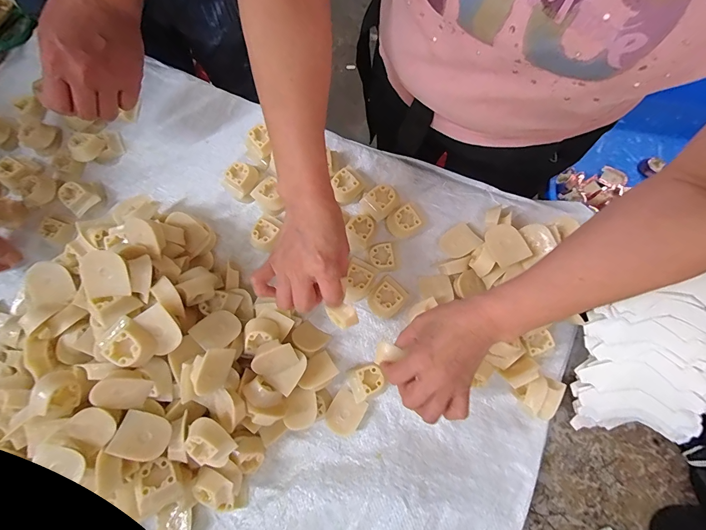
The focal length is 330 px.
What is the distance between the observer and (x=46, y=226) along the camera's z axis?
1.467 ft

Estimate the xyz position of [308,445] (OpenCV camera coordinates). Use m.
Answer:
(-0.054, 0.218, 0.400)

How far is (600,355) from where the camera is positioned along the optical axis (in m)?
0.373

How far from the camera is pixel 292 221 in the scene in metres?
0.317

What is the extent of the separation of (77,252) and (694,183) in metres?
0.563

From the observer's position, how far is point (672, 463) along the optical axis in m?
0.385

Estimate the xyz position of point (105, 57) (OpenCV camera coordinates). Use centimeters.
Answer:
(-26.0, -21.7, 34.7)

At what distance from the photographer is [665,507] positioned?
1.234 ft

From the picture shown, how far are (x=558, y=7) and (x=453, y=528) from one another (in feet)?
1.479

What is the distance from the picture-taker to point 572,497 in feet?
1.254

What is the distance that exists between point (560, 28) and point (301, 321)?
35.8 cm

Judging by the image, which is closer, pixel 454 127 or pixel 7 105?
pixel 454 127

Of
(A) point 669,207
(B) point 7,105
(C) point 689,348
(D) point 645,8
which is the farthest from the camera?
(B) point 7,105

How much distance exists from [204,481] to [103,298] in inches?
8.43

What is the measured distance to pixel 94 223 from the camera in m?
0.387

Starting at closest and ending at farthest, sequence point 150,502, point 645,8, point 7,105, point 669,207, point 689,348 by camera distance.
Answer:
point 645,8
point 669,207
point 150,502
point 689,348
point 7,105

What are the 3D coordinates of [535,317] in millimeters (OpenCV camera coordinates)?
(156, 45, 282)

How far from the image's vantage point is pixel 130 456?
30.6 centimetres

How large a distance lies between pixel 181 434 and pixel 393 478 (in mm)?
231

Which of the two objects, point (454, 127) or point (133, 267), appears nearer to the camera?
point (133, 267)

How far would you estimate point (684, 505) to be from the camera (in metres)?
0.370

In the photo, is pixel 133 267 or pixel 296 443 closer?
pixel 133 267

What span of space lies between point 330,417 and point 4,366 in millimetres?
380
